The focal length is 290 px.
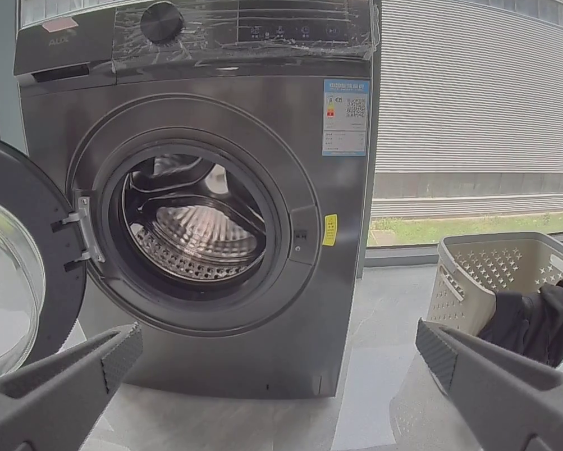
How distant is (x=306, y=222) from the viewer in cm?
46.8

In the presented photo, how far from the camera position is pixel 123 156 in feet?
1.37

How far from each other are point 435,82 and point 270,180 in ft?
3.02

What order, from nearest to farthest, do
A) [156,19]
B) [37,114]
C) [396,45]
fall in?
[156,19]
[37,114]
[396,45]

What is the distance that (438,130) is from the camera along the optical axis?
103.2 centimetres

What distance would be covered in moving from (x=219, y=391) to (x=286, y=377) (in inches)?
6.65

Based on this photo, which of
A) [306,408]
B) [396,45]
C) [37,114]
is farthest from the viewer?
[396,45]

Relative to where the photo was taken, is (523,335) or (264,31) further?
(523,335)

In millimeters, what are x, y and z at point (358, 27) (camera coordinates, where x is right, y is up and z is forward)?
(108, 265, 332)

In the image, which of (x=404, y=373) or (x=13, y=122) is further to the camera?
(x=13, y=122)

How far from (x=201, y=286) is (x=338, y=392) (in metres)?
0.45

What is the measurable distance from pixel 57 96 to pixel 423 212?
4.203 ft

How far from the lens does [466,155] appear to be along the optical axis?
1075 mm

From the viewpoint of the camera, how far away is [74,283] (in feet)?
1.49

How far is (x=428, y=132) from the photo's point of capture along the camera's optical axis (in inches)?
40.83

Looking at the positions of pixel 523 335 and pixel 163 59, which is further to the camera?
pixel 523 335

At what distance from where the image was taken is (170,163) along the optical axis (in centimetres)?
69.4

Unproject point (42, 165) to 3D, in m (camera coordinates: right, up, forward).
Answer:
(-0.428, 0.093, 0.420)

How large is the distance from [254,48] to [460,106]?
3.341 feet

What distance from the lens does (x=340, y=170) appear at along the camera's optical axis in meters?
0.42

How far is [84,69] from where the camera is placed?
0.35m

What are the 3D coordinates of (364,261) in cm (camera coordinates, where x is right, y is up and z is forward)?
(34.4, -15.4, 120.2)

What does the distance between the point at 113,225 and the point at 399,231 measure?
1097 mm
